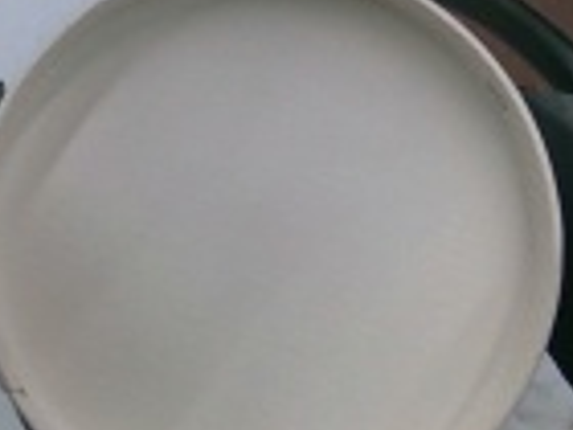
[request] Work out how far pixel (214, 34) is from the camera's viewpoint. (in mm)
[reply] 89 millimetres
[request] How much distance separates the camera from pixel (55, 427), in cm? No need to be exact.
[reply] 8 centimetres
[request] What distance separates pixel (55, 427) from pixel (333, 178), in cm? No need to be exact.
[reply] 4 centimetres
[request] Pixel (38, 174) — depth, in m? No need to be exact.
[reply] 0.09 metres
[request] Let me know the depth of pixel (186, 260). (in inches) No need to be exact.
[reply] 4 inches
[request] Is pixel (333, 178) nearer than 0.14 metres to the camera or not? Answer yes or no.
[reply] yes
